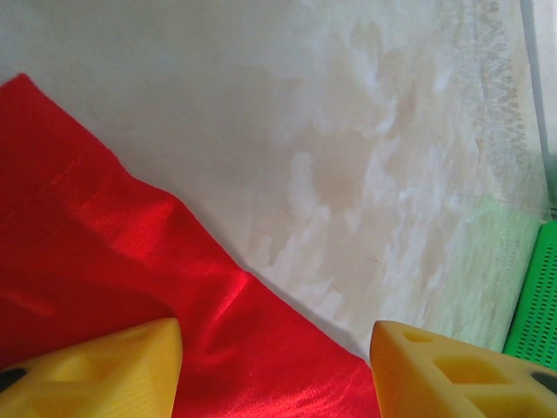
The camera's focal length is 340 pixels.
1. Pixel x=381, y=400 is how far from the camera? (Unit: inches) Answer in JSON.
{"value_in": 3.4}
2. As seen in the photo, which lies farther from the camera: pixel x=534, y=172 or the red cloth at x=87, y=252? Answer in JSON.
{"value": "pixel x=534, y=172"}
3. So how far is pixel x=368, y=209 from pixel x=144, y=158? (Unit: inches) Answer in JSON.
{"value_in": 4.3}
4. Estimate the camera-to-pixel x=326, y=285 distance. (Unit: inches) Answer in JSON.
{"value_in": 5.8}
